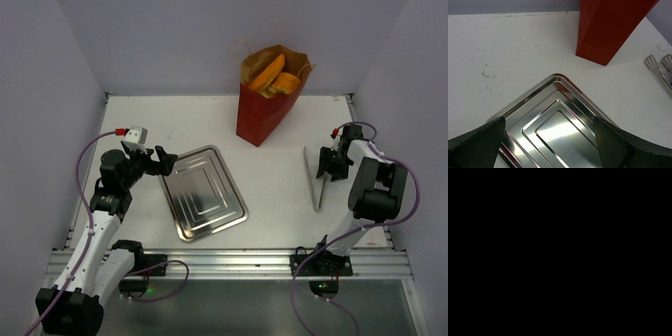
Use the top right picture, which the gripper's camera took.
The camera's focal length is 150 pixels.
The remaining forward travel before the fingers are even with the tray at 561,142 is 0.07 metres.
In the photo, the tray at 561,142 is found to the right of the gripper.
